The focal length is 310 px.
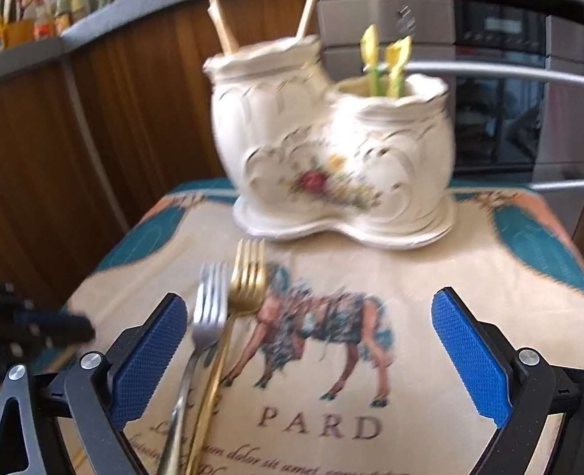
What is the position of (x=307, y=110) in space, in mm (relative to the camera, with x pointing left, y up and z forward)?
(-9, 80, 184)

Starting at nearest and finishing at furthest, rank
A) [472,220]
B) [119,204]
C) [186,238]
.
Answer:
[472,220] → [186,238] → [119,204]

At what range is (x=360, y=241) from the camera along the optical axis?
0.22 m

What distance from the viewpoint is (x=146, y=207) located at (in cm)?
60.2

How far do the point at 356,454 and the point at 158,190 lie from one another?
57.5cm

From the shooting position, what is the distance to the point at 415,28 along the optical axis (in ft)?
1.13

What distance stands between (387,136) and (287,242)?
0.416ft

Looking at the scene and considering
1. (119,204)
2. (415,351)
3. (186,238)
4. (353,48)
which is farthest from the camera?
(119,204)

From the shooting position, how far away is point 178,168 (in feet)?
1.76

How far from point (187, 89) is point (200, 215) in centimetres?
26.5

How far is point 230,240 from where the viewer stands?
275mm

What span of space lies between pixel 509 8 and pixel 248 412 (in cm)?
59.5

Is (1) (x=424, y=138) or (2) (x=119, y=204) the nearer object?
(1) (x=424, y=138)

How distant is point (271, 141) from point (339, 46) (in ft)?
0.98

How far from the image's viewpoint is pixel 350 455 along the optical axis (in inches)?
4.79

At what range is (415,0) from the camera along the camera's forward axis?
0.32m

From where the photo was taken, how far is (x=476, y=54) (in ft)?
1.15

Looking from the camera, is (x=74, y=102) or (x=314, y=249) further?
(x=74, y=102)

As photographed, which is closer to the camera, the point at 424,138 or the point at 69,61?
the point at 424,138

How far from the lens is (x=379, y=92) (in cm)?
20.3

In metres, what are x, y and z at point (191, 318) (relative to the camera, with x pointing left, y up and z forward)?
(0.073, -0.060, 0.212)

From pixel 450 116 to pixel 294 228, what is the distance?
0.37 meters

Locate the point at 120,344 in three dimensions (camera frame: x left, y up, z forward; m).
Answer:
(0.052, -0.033, 0.080)
